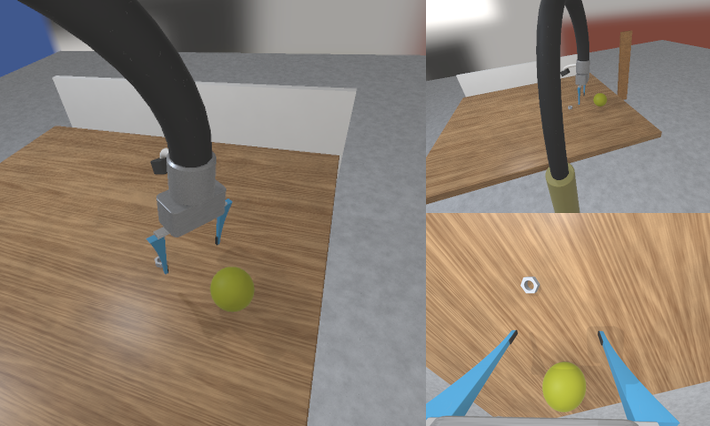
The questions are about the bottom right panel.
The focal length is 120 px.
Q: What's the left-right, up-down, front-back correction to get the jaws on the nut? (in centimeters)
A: 4.2 cm to the left, then 4.9 cm up, then 3.4 cm forward
